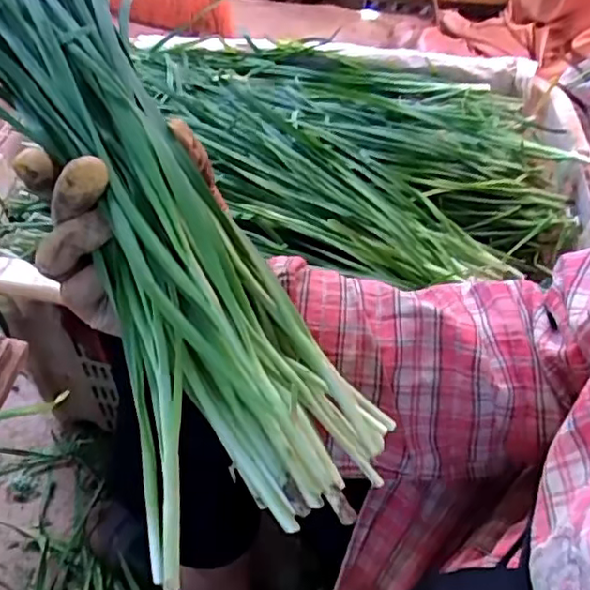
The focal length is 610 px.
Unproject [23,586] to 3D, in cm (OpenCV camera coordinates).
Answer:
(-31.1, 33.3, 70.9)

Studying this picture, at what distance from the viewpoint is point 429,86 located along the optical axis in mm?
778

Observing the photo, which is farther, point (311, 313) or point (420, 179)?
point (420, 179)

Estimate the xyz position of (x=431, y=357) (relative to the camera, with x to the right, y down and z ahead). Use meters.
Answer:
(0.076, 0.035, 0.353)

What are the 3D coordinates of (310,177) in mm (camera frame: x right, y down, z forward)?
(15, -114, 587)

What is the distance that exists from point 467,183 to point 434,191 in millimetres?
41

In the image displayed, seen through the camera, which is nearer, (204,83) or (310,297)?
(310,297)

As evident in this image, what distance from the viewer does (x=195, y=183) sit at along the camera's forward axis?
0.288 metres

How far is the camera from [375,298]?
36.6 cm

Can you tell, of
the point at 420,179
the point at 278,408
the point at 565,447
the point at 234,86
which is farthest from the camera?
the point at 234,86

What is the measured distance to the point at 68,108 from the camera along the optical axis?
0.293m

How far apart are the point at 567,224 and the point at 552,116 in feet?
0.617

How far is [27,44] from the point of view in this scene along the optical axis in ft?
1.004

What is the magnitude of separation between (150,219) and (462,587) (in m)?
0.239

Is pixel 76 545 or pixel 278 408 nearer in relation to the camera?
pixel 278 408

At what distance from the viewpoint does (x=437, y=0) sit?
5.087 ft

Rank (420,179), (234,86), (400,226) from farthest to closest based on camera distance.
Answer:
(234,86)
(420,179)
(400,226)

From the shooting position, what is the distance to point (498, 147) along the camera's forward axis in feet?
2.268

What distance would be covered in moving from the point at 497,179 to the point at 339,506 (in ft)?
1.677

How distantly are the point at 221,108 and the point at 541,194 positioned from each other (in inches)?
14.14

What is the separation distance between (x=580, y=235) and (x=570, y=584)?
48.8 centimetres

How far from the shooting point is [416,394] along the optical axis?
35.6 centimetres

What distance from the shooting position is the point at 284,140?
2.047 ft
